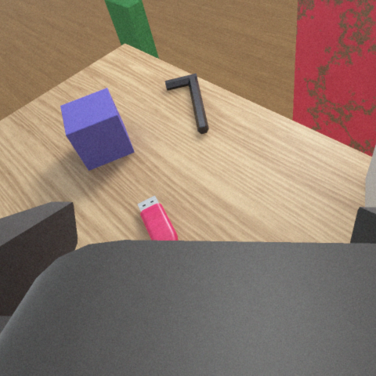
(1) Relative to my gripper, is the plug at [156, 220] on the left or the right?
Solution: left
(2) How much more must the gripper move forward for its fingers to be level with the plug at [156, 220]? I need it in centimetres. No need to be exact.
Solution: 11 cm
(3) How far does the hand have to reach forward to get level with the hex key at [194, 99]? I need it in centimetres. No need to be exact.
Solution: 22 cm
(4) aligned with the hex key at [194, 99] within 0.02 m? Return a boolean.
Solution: true
